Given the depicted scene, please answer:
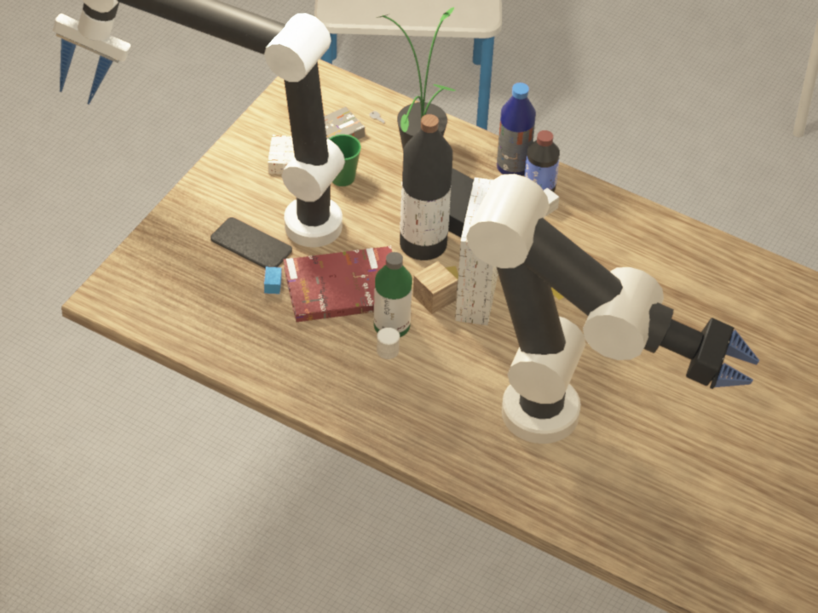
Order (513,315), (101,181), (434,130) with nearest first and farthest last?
(513,315) < (434,130) < (101,181)

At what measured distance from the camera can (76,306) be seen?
4.043 metres

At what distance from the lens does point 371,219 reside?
13.805 ft

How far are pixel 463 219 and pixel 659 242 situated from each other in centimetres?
36.7

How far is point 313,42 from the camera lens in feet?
12.625

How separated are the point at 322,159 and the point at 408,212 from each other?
182mm

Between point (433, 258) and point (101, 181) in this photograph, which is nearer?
point (433, 258)

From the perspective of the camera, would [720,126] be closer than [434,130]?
No

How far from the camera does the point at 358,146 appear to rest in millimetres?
4229

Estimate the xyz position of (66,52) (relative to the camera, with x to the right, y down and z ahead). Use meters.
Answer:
(-0.635, -0.471, 4.205)

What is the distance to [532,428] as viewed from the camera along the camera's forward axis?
12.614 ft

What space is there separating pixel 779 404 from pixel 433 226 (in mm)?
690

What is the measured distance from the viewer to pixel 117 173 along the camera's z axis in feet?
18.333

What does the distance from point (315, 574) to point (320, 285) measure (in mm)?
963

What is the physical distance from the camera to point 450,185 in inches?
159.06

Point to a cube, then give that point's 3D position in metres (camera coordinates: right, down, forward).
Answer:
(434, 287), at (0.046, -0.034, 4.024)

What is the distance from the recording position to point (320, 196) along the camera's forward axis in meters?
4.088

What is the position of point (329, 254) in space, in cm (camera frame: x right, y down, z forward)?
(-14.4, -9.5, 411.8)
